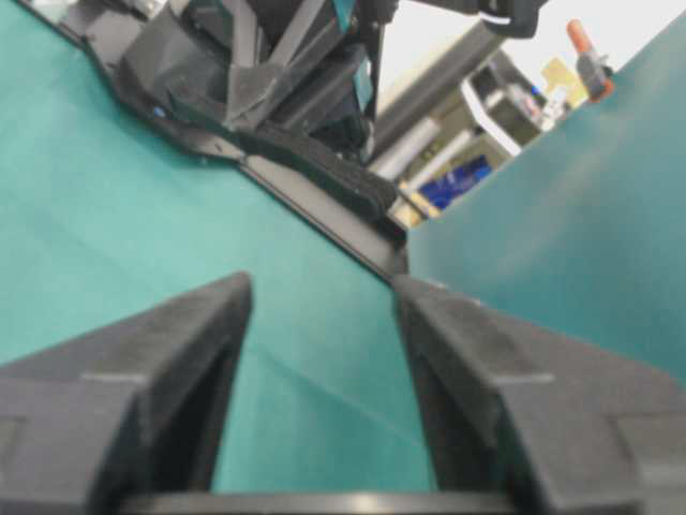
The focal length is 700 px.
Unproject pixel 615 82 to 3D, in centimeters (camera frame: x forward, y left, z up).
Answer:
(82.8, -32.9, 22.1)

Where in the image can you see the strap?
[322,162]

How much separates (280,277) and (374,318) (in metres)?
0.150

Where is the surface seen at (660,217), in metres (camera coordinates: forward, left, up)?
(0.641, -0.296, 0.046)

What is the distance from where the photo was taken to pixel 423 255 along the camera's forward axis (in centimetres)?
89.9

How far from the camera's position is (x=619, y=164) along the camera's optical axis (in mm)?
731

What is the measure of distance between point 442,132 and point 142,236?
2.110m

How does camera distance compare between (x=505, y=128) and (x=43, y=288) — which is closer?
(x=43, y=288)

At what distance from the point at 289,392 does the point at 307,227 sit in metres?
0.280

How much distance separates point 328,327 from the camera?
715 millimetres

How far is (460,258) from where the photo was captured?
838 mm

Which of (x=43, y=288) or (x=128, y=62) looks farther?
(x=128, y=62)

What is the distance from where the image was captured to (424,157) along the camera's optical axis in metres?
2.643

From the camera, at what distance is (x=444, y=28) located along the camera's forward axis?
2.310 m

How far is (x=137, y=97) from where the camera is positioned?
2.211ft

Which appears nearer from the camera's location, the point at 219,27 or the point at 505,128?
the point at 219,27

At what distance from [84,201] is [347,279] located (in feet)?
1.145

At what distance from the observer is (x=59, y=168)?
0.556 m
